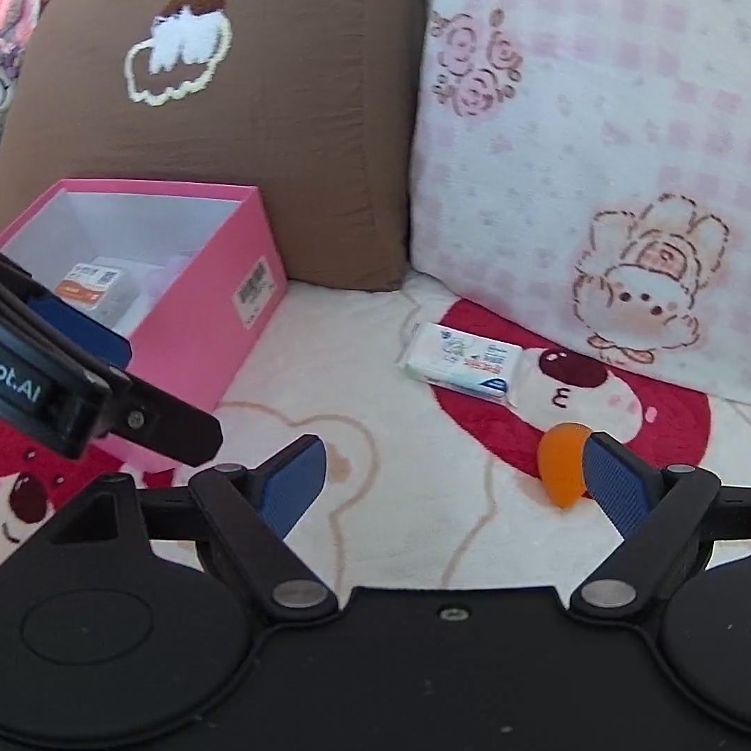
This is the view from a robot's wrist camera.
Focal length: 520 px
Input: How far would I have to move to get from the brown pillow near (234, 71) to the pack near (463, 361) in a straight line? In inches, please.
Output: Approx. 11.3 inches
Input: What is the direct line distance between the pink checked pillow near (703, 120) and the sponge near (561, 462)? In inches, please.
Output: Approx. 9.0 inches
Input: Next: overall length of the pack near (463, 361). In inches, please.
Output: Approx. 3.1 inches
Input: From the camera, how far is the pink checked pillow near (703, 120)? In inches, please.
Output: Approx. 10.8 inches
